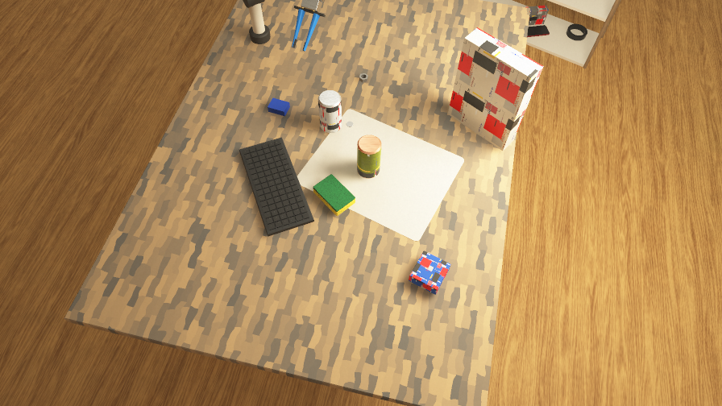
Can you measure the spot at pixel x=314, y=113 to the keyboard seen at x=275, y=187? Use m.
I get 0.3 metres.
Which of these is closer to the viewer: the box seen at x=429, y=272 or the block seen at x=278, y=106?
Pretty sure it's the box.
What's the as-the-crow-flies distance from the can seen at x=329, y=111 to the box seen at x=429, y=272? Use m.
Approximately 0.5 metres.
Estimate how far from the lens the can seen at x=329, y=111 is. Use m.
About 1.5 metres from the camera.
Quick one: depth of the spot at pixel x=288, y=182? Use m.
1.5 metres from the camera.
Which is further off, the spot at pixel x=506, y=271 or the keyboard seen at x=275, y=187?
The spot at pixel x=506, y=271 is the more distant one.
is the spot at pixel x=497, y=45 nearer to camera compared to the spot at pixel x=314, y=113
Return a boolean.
true
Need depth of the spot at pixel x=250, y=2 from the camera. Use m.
That's 1.7 metres.
